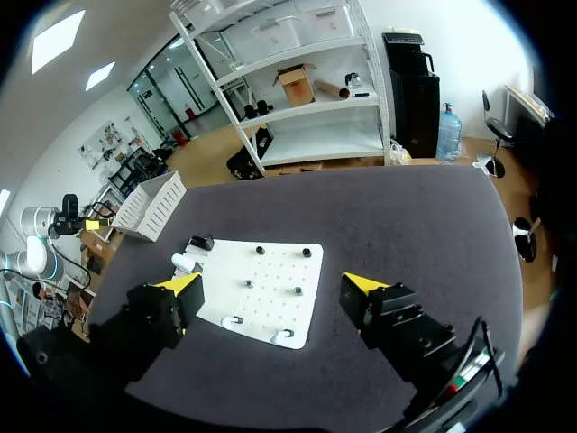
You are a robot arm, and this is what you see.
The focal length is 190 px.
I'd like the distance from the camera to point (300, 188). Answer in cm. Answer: 39.6 cm.
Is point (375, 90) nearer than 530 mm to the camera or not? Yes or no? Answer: No.
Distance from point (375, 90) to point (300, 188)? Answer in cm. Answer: 121.3 cm.
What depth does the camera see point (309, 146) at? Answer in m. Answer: 1.597 m.
